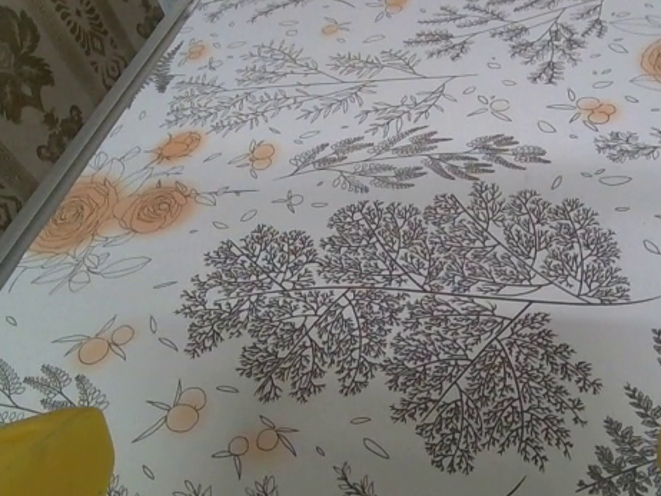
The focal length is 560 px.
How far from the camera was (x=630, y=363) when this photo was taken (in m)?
0.159

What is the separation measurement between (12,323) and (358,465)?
150 millimetres

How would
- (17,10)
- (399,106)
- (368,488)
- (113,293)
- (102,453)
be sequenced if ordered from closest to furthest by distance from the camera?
(102,453) < (368,488) < (113,293) < (399,106) < (17,10)

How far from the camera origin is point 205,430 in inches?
7.05

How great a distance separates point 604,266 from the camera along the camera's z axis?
18.0 centimetres

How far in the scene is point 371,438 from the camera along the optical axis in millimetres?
165

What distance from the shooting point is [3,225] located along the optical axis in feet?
1.114

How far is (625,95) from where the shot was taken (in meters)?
0.225

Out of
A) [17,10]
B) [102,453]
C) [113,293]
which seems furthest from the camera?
[17,10]

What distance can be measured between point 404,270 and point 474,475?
72 millimetres

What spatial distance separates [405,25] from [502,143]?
109 millimetres

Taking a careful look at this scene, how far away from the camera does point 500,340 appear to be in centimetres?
17.3

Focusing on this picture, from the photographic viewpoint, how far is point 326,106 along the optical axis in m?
0.266

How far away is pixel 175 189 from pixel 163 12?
0.912 ft

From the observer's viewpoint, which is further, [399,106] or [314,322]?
[399,106]

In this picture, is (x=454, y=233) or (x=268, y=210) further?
(x=268, y=210)

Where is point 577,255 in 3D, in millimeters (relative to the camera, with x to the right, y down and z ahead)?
(85, 3, 185)

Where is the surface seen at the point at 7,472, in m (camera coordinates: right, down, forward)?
(-0.041, 0.028, 0.075)

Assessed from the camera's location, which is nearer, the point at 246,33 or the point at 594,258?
the point at 594,258

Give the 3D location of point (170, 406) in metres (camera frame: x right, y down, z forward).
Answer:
(-0.051, 0.051, 0.187)

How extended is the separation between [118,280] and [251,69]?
13.7 cm

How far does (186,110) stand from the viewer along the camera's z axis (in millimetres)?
289

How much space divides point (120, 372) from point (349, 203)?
0.103 metres
